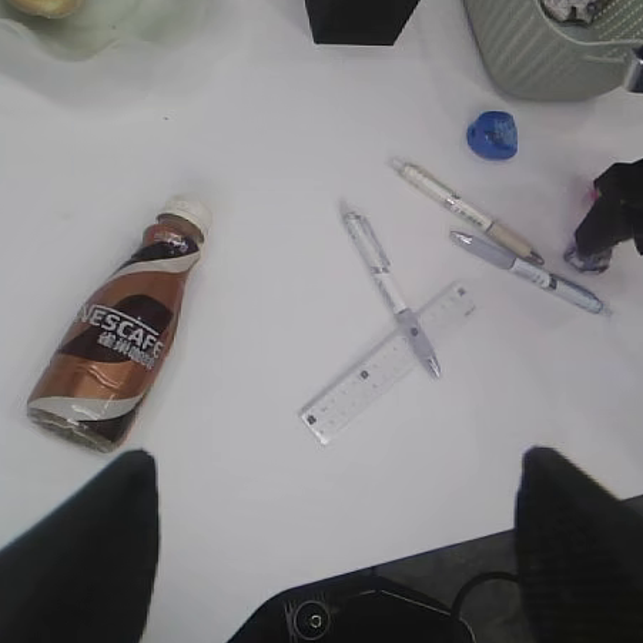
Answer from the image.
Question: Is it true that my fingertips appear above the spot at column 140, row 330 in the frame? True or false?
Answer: false

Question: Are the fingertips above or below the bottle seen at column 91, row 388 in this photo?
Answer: below

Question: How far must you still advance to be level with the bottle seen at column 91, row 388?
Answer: 241 mm

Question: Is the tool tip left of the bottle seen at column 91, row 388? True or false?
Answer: false

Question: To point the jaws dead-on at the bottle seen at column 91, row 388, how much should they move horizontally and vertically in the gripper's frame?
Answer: left by 132 mm, down by 103 mm

